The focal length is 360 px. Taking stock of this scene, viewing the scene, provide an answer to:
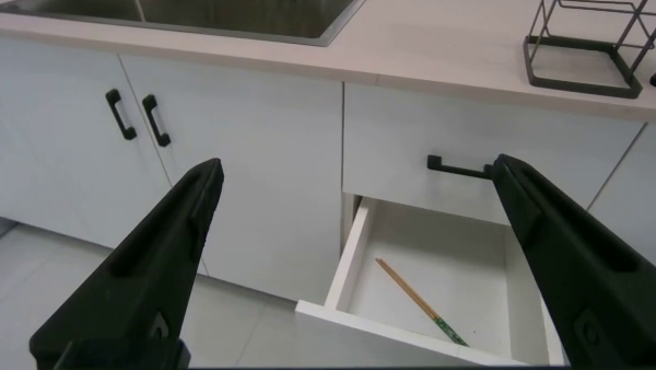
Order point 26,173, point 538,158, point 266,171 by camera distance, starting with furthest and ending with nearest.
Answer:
point 26,173, point 266,171, point 538,158

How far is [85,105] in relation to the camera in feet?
2.250

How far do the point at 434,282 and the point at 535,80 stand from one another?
16.26 inches

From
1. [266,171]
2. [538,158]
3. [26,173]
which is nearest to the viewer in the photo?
[538,158]

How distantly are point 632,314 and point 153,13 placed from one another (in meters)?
1.146

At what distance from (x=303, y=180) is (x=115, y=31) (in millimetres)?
393

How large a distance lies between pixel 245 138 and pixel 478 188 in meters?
0.391

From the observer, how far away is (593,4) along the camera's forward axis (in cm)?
76.6

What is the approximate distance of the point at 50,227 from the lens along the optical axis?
1.047 m

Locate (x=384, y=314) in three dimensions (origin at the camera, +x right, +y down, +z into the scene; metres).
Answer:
(0.103, 0.238, 0.648)

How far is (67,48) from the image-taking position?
0.611m

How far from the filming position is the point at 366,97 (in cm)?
50.9

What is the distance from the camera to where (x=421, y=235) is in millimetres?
764

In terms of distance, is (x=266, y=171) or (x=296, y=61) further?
(x=266, y=171)

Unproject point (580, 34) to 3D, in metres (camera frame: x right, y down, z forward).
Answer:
(0.429, -0.256, 0.603)

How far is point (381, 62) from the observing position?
0.493m

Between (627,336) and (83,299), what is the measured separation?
10.8cm

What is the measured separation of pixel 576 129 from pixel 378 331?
0.363 meters

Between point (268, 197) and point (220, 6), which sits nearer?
point (268, 197)

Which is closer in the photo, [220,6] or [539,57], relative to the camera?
[539,57]

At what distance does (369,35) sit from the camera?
57.7cm

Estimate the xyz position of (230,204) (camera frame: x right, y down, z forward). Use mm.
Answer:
(-202, 41, 744)

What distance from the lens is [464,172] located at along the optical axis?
0.518 metres
